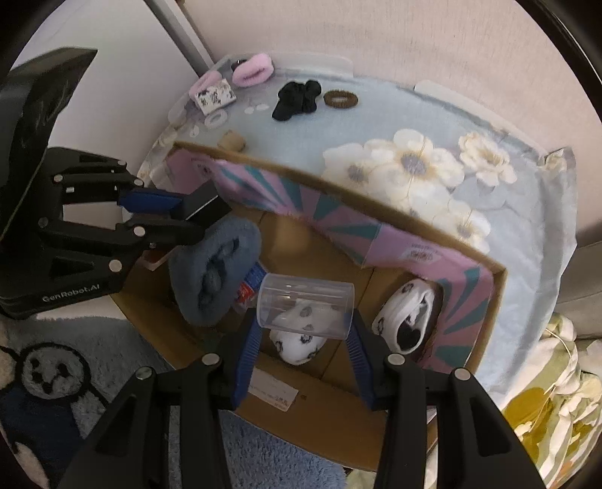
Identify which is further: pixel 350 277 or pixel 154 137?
pixel 154 137

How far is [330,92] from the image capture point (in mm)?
287

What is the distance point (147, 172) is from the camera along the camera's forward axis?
324 millimetres

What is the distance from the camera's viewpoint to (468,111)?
0.230 m

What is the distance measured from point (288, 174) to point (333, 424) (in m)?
0.183

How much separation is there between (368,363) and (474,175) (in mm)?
283

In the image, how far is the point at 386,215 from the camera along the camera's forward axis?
13.9 cm

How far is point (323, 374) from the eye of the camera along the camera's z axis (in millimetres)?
203

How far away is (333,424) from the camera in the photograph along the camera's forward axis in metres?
0.131

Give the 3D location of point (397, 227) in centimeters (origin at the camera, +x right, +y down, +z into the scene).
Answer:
(6.4, -1.6, 14.2)

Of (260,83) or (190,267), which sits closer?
(190,267)

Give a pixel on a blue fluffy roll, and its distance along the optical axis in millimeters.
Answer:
(215, 271), 177 millimeters

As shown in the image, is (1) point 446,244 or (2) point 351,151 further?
(2) point 351,151

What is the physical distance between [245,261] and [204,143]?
243mm

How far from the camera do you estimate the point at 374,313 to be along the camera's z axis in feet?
0.673

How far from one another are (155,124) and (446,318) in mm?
515

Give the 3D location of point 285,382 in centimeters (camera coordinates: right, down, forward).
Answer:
(-1.2, 10.9, 17.2)

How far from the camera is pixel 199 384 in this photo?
2.45 inches

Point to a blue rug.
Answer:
(286, 444)

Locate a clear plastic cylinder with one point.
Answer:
(305, 305)

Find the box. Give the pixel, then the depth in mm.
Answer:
(376, 222), 144 mm
